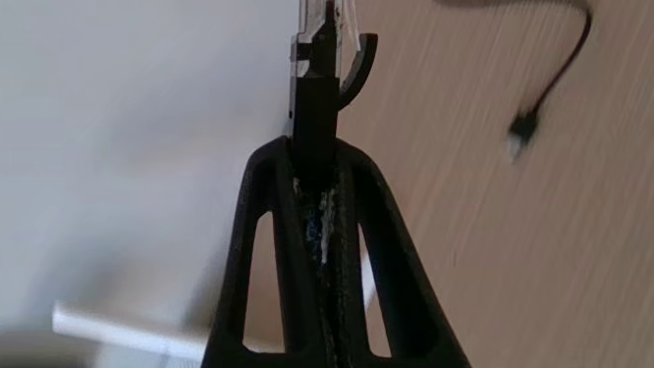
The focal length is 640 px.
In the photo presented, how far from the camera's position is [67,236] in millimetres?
420

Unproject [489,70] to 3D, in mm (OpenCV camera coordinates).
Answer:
(105, -76, 440)

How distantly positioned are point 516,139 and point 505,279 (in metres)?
0.09

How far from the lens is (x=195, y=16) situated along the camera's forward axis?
0.45 metres

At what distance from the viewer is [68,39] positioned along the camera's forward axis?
1.262ft

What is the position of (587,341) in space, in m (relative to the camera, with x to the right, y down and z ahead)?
(0.141, 0.087, 0.368)

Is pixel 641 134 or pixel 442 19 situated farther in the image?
pixel 442 19

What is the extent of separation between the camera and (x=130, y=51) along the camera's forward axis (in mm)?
417

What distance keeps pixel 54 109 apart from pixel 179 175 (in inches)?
4.41

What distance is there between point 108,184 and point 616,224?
1.042ft

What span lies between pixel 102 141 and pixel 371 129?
0.20 metres

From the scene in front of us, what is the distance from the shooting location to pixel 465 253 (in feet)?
1.38

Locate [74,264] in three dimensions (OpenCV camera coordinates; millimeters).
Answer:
(-177, 56, 430)

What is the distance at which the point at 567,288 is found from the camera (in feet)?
1.25

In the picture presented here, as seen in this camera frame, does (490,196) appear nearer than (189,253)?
Yes

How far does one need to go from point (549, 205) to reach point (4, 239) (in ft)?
1.11

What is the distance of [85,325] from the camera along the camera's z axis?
38.5cm

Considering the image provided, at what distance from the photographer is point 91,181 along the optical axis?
422mm

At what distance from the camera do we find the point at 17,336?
413 millimetres

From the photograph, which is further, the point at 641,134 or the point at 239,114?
the point at 239,114

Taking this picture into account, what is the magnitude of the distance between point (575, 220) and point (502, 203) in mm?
44
